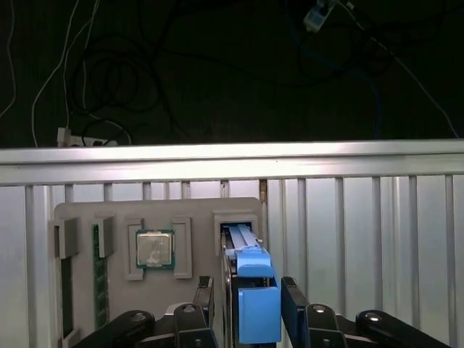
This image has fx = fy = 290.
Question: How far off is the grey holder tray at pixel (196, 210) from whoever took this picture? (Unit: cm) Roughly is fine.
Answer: 29cm

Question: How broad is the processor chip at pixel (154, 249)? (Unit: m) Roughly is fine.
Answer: 0.03m

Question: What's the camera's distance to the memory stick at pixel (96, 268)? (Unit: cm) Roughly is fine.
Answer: 26cm

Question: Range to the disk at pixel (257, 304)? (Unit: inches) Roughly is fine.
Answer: 5in

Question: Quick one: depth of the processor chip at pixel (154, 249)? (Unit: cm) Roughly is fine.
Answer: 27cm

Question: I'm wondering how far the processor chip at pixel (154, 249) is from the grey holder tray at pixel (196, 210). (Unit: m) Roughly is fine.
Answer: 0.05m

